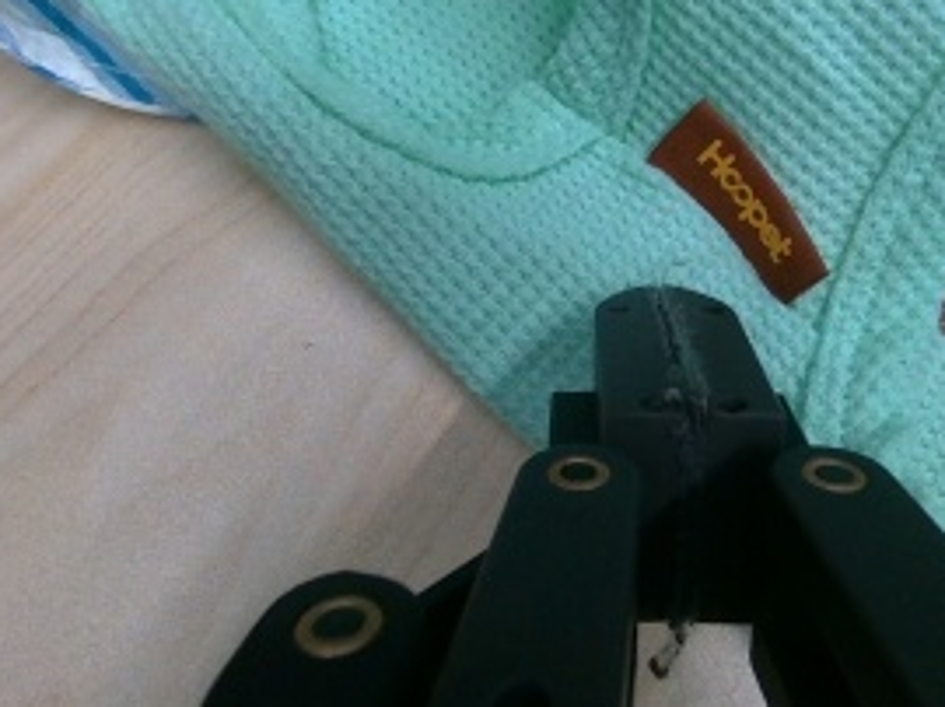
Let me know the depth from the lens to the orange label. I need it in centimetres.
about 10.9 centimetres
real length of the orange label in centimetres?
about 2.9 centimetres
